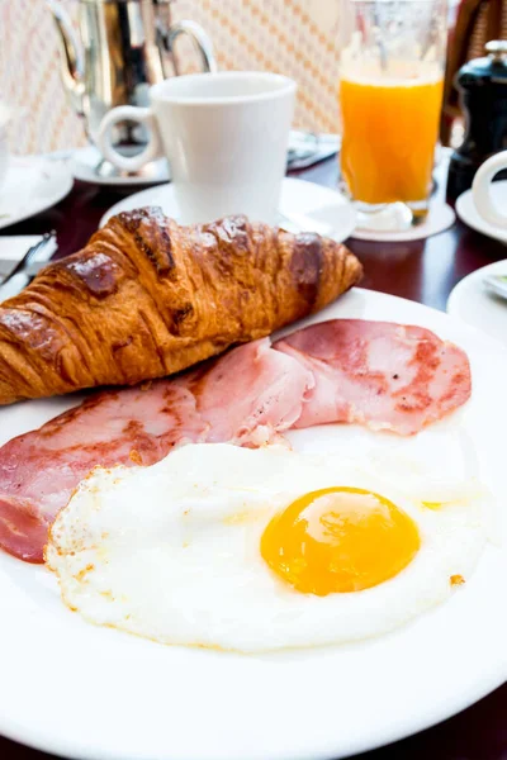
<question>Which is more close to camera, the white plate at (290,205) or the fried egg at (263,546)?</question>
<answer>The fried egg.</answer>
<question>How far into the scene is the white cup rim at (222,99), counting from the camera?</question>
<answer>53 cm.</answer>
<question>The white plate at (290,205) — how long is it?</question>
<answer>13 cm.</answer>
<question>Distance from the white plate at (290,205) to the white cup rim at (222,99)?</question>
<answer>8 cm.</answer>
